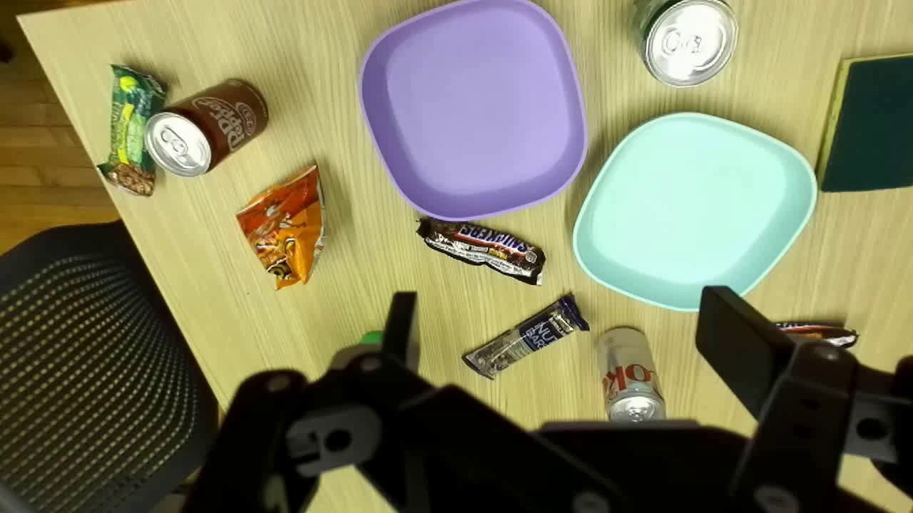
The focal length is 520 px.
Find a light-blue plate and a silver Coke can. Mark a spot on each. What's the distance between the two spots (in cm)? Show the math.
Light-blue plate: pixel (695, 213), depth ≈ 48.7 cm
Silver Coke can: pixel (629, 367), depth ≈ 51.5 cm
Difference in the image plane ≈ 15.8 cm
Depth difference = 51.5 - 48.7 = 2.8 cm
Total distance = √(difference in the image plane² + depth difference²) = √(15.8² + 2.8²) = 16.0 cm
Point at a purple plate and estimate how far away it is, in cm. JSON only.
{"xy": [467, 203], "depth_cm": 51.2}
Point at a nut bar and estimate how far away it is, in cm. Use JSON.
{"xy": [526, 338], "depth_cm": 57.7}
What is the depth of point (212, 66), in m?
0.484
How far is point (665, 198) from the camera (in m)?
0.484
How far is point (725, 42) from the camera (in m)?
0.326
